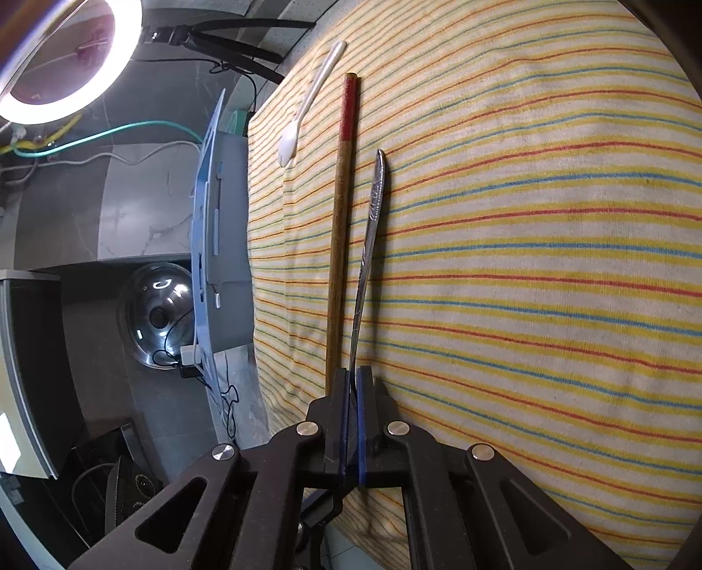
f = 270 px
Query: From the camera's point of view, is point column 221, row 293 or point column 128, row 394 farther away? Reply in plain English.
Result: Out of point column 128, row 394 and point column 221, row 293, the one further from the camera is point column 128, row 394.
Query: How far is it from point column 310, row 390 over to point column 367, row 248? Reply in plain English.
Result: The Euclidean distance from point column 310, row 390 to point column 367, row 248 measures 10.6 cm.
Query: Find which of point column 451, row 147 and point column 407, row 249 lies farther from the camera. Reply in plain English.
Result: Of point column 451, row 147 and point column 407, row 249, the one sitting further away is point column 407, row 249.
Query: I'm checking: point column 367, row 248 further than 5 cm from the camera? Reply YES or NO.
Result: YES
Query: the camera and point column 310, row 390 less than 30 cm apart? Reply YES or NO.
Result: YES
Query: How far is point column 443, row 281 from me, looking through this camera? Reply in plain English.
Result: Relative to the camera, point column 443, row 281 sits at a depth of 8.9 cm.
